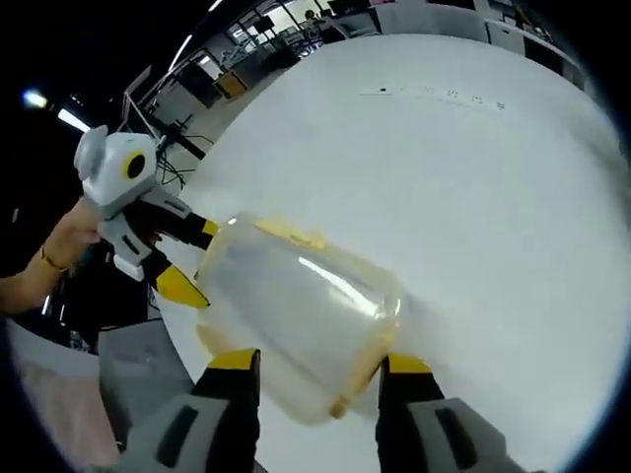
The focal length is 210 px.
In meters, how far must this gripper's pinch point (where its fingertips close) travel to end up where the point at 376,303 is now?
0.059

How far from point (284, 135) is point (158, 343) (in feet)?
1.566

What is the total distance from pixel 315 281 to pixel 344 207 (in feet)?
0.287

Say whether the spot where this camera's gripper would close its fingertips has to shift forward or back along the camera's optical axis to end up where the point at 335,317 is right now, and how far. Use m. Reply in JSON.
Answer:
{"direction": "forward", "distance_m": 0.051}

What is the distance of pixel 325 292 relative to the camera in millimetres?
192

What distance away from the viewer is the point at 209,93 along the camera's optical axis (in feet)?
10.827

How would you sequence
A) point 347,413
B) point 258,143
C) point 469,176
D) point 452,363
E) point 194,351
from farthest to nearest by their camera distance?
1. point 258,143
2. point 194,351
3. point 469,176
4. point 347,413
5. point 452,363

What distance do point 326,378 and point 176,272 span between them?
15.9 cm

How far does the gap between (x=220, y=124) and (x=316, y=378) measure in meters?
3.787

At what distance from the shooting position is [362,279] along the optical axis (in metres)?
0.184

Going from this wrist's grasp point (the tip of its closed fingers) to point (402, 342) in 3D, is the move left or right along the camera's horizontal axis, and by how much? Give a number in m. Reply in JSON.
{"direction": "right", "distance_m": 0.060}

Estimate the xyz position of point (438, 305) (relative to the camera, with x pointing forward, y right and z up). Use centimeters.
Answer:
(14.8, 10.1, -4.5)

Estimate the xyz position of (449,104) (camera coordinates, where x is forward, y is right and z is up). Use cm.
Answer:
(20.6, 19.8, 22.3)

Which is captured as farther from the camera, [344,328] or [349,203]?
[349,203]

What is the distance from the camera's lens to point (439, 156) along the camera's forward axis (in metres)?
0.191

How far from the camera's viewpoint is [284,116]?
382mm

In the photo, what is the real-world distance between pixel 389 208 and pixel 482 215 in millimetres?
98

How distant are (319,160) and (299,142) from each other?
75 millimetres

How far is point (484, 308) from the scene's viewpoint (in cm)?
12.7

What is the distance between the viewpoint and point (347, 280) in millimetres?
188

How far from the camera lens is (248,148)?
392 mm

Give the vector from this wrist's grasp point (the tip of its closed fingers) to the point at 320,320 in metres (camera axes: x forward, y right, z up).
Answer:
(0.056, -0.008, -0.007)

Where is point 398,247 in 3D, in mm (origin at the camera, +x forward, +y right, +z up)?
(182, 75, 4)

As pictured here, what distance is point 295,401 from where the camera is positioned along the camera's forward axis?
0.167 m

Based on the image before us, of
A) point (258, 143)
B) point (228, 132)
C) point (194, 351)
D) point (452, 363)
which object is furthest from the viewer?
point (228, 132)

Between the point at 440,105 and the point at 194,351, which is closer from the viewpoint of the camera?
the point at 440,105

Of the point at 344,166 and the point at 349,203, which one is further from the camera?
the point at 344,166
